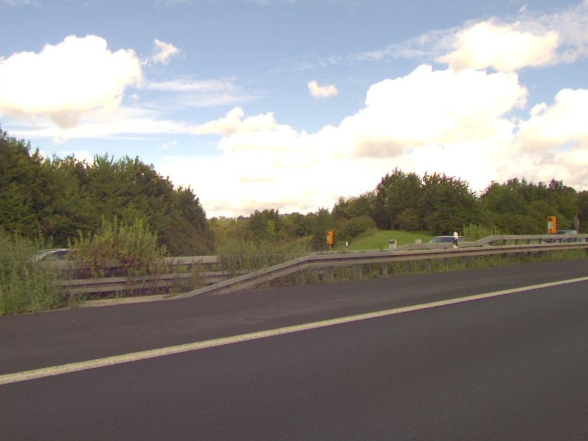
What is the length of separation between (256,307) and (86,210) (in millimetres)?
43230

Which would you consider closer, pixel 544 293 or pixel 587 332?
pixel 587 332

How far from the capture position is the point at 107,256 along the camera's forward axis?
12172 mm

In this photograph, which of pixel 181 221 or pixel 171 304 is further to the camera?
pixel 181 221

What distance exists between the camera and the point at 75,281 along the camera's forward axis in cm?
1143

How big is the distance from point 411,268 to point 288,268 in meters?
6.31

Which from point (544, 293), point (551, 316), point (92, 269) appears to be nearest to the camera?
point (551, 316)

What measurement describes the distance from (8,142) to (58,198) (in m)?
6.44

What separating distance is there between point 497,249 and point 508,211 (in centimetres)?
6358

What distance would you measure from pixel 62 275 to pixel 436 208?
244 ft

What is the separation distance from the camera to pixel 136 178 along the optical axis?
58475mm

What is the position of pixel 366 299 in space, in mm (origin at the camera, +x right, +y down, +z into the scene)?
(1371, 1488, 11203)

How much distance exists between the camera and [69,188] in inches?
1864

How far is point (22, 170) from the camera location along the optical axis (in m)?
45.1

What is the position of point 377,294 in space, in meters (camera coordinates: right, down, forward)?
(1.68, 1.49, 12.01)

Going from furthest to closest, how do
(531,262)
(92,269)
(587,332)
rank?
(531,262) → (92,269) → (587,332)

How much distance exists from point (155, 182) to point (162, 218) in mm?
4844

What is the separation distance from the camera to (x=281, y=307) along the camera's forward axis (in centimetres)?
970

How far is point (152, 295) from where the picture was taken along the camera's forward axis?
37.7 ft

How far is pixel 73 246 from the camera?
12.6 metres

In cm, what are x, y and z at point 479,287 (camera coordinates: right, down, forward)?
(426, 151, 1388)

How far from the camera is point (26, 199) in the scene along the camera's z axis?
44589 millimetres

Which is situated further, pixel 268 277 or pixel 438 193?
pixel 438 193
